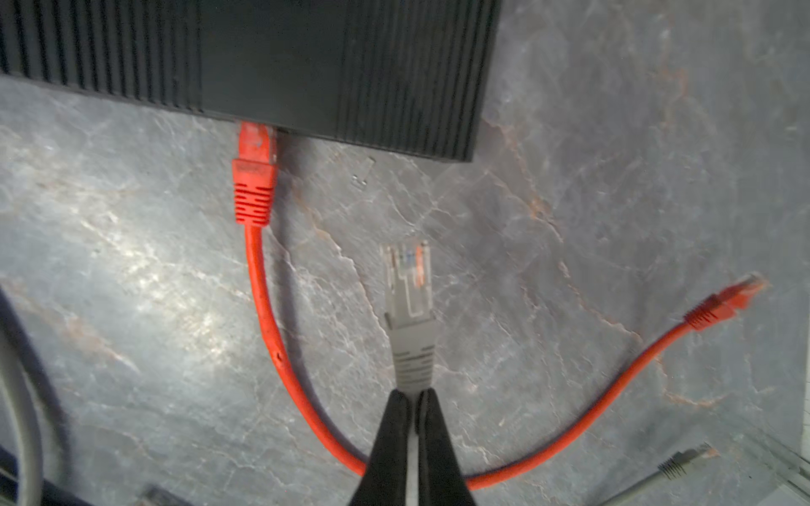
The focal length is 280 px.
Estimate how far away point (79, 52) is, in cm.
7.4
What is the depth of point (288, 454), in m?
0.153
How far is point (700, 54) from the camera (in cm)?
15.0
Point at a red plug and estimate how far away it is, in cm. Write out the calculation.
Location: (254, 165)
Edges: (232, 174), (276, 174)
Size in the image = 276 - 232 = 44 px
Actual size ≈ 1.4 cm
Depth = focal length * actual size / size in the image = 280 * 1.4 / 44 = 8.9 cm
